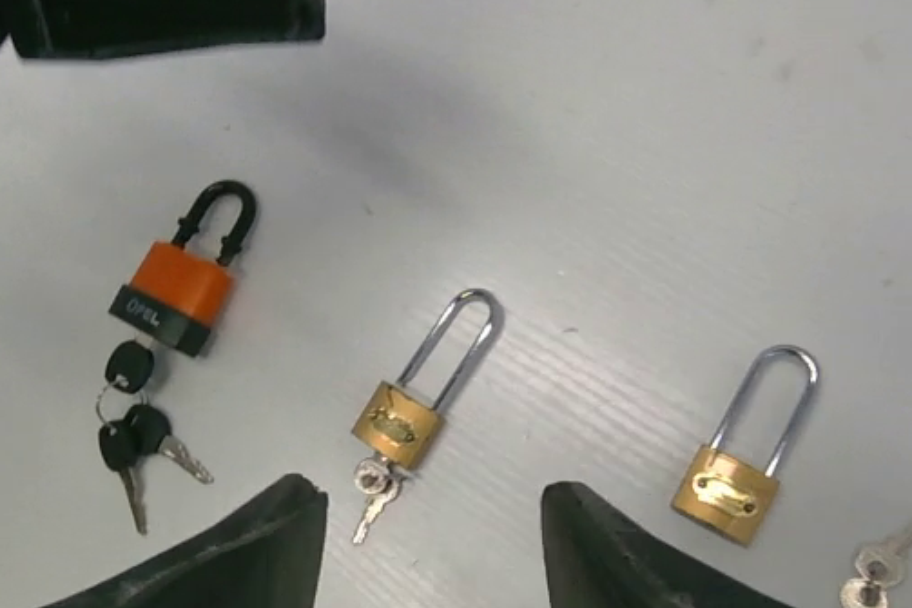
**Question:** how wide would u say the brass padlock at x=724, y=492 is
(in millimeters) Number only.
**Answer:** 25

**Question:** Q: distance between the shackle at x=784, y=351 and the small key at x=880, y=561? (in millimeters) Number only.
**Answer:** 82

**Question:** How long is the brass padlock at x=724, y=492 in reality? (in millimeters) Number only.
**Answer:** 76

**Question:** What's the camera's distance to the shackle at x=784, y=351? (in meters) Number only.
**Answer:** 0.267

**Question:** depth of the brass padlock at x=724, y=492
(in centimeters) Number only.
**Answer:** 25.7

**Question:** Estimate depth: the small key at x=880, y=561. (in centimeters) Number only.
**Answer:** 24.8

